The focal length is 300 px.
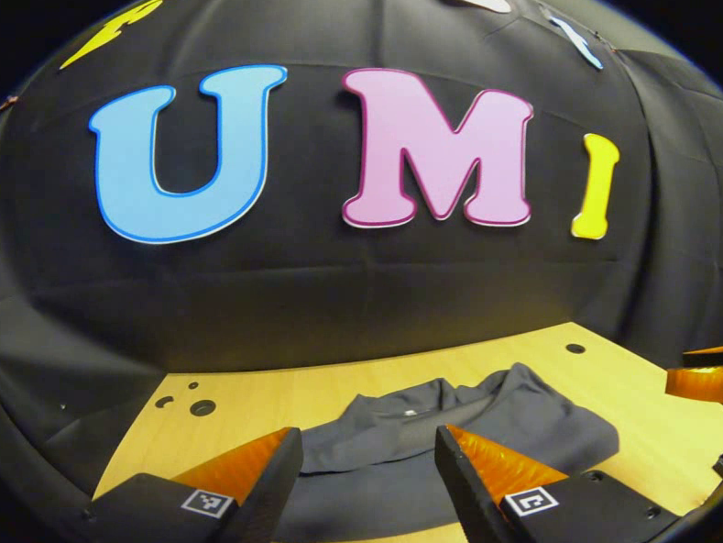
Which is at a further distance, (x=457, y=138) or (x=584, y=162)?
(x=584, y=162)

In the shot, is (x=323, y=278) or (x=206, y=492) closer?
(x=206, y=492)

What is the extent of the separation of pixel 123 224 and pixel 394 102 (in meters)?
0.471

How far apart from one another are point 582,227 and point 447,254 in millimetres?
373

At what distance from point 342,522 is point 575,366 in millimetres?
568

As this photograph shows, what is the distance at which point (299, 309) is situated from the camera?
0.508 m

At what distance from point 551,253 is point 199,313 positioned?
73.2 cm

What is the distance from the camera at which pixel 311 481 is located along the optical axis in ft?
0.940

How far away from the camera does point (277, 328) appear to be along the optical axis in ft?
1.703

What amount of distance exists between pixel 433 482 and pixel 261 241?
1.501ft

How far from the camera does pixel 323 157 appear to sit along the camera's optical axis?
15.89 inches

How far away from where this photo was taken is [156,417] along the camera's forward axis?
0.384 metres

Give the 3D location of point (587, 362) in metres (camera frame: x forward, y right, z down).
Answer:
(0.483, 0.510, 0.215)

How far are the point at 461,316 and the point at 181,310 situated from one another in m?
0.556

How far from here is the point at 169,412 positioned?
40.7cm

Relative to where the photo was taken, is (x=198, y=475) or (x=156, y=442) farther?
(x=156, y=442)

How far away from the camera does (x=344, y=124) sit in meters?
0.389

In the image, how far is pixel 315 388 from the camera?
507 mm

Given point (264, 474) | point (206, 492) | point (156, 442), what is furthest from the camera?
point (156, 442)

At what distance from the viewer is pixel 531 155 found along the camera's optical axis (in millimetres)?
455

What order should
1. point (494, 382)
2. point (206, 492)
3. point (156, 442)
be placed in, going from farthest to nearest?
1. point (494, 382)
2. point (156, 442)
3. point (206, 492)

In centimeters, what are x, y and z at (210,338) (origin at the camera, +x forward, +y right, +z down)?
(50.1, -29.5, 14.1)

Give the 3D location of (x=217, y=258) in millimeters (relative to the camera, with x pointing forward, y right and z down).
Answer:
(427, -228, -29)
